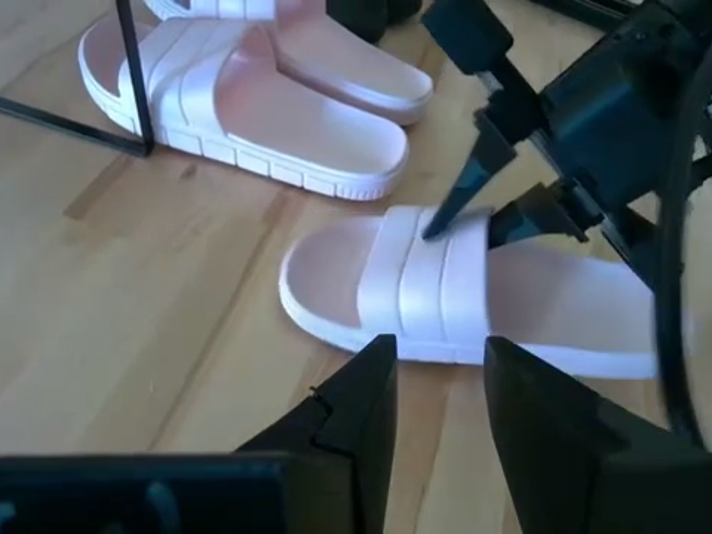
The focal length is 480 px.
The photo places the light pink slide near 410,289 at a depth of 27 cm.
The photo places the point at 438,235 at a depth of 29 cm.
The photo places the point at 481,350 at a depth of 26 cm.
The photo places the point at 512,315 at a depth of 30 cm.
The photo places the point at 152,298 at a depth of 30 cm.
